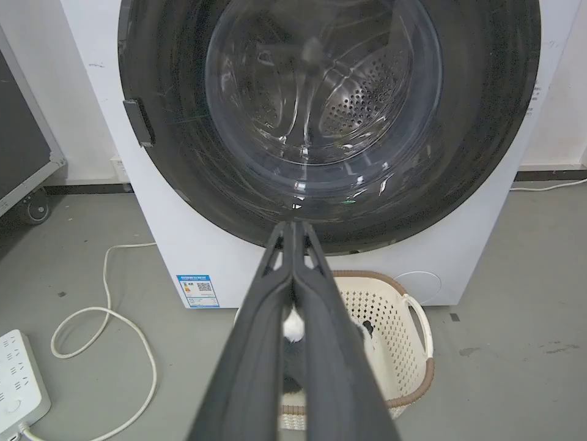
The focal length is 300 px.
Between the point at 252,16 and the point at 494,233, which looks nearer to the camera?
the point at 252,16

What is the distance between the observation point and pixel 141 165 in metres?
0.453

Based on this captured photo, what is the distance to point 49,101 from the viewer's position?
3.183 feet

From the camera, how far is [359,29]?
357mm

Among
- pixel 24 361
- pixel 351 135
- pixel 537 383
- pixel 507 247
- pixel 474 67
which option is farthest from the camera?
pixel 507 247

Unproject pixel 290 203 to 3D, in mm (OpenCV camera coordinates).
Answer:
(-4, -27, 466)

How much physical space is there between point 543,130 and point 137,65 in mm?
1153

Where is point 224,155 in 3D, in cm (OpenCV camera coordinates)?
(-10.2, -9.5, 43.8)

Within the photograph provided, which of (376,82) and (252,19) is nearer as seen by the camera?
(252,19)

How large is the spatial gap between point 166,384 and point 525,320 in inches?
29.98

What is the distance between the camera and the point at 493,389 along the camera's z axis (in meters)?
0.529

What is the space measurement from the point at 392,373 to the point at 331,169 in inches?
14.87

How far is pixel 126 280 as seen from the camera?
810 millimetres

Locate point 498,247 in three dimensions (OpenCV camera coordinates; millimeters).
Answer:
(566, 76, 803)

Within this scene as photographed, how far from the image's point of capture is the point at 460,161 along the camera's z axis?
380 millimetres

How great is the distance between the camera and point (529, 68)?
304 mm

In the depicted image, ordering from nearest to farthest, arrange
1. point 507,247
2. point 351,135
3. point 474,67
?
point 474,67
point 351,135
point 507,247

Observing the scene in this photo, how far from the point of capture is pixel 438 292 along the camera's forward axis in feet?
2.007

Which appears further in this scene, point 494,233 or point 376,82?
point 494,233

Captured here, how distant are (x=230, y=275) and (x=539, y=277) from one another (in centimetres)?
74.8

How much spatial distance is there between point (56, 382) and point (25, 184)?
674 millimetres

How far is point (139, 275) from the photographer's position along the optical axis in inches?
32.30

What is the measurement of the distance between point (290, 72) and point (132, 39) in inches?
7.55
